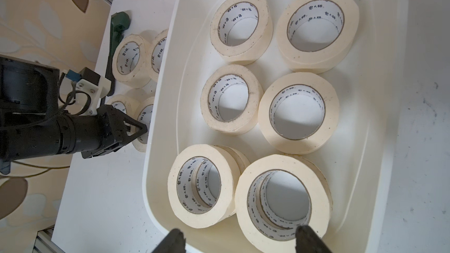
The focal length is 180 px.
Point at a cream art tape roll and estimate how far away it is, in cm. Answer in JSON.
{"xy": [317, 25], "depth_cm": 30.1}
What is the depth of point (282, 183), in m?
0.293
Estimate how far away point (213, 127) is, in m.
0.317
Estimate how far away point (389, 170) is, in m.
0.173
